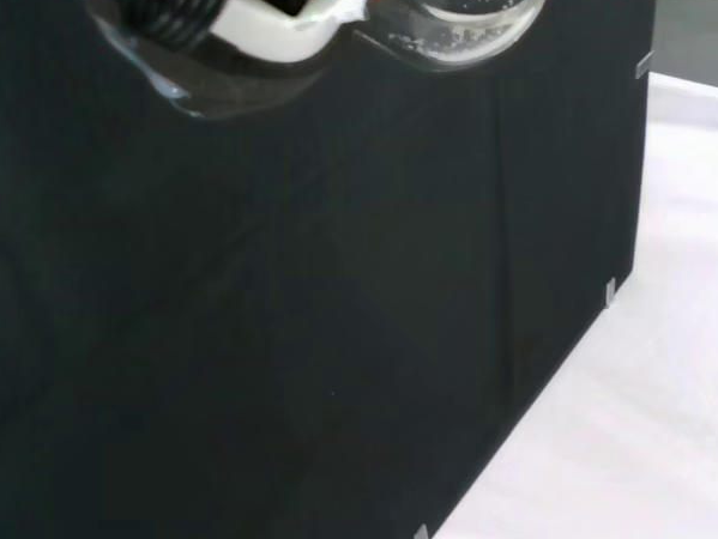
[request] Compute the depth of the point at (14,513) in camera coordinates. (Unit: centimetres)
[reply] 37.9
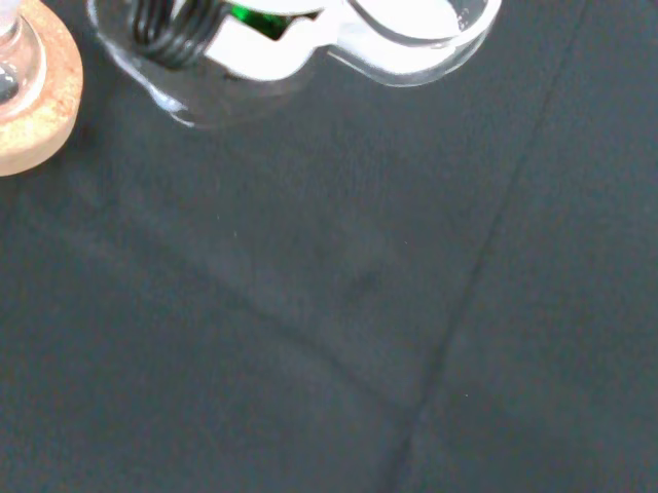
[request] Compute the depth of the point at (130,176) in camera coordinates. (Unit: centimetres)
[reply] 29.8
